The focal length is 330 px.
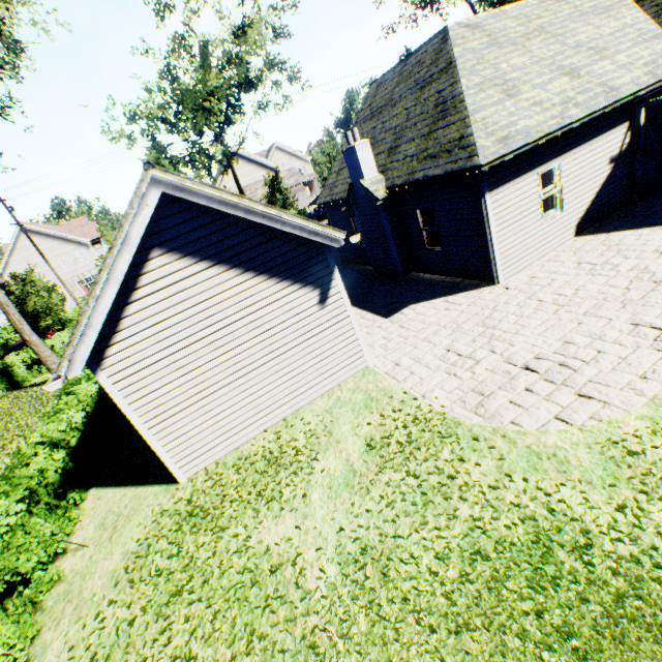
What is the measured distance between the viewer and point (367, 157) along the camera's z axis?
1212 centimetres

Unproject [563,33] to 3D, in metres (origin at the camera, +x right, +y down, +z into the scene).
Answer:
(8.61, -11.03, 12.27)

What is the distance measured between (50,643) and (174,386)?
13.7 feet

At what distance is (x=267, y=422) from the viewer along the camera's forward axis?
308 inches

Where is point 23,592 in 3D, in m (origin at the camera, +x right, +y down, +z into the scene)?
(-5.66, 4.81, 6.09)

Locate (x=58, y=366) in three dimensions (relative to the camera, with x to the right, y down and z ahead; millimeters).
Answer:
(-4378, 573, 5316)

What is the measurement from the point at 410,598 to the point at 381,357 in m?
5.49

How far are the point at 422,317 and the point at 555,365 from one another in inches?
161

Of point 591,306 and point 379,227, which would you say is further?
point 379,227

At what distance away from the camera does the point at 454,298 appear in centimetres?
1024

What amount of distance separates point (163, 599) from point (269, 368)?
13.9 feet

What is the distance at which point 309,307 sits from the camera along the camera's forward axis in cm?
758

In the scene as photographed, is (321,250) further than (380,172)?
No

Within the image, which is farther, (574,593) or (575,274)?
(575,274)

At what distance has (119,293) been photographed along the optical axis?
5945 mm

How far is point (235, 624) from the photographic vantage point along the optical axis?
437 cm

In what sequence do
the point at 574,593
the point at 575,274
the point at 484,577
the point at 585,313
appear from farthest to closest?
the point at 575,274 → the point at 585,313 → the point at 484,577 → the point at 574,593

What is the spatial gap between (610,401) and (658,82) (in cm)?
1208

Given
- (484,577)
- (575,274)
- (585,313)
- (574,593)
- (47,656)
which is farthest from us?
(575,274)

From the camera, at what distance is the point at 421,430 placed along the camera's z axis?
6117mm

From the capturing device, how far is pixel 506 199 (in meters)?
9.30

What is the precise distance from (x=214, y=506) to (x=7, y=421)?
48.0 ft

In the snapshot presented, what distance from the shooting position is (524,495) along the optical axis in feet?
14.7
